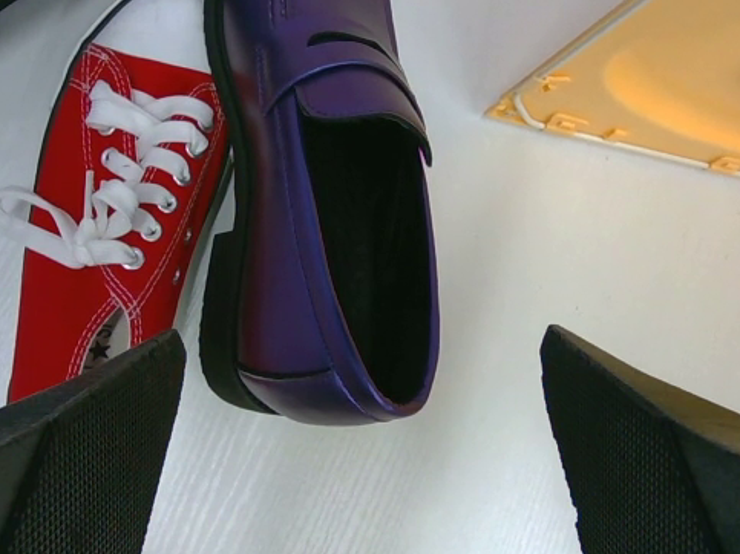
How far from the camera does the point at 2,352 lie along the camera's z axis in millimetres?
291

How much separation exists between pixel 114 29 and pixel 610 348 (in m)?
0.333

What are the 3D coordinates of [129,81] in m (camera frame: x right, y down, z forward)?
(-0.113, -0.092, 0.278)

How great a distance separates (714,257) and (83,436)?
0.420m

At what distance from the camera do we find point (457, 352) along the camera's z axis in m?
0.353

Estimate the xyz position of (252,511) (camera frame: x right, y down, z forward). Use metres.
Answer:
(-0.062, 0.123, 0.316)

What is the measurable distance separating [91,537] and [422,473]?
0.860 ft

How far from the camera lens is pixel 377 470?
0.335 metres

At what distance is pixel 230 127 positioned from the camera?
28.4 cm

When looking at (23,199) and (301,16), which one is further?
(23,199)

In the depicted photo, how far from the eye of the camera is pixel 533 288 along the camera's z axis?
370 millimetres

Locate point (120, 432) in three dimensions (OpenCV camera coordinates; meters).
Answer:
(-0.046, 0.029, 0.111)

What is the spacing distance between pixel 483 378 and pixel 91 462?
0.281 m

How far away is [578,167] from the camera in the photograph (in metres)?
0.386

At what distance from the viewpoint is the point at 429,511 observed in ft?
1.118

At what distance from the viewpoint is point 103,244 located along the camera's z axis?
242 millimetres

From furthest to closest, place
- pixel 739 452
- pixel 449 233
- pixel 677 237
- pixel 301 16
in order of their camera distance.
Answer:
pixel 677 237, pixel 449 233, pixel 301 16, pixel 739 452

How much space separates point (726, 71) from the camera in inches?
11.01

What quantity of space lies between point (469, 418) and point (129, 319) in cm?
20.0

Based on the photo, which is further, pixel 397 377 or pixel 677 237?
pixel 677 237

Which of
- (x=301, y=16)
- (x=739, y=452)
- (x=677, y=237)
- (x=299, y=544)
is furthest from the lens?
(x=677, y=237)

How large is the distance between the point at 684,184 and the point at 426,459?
254 mm
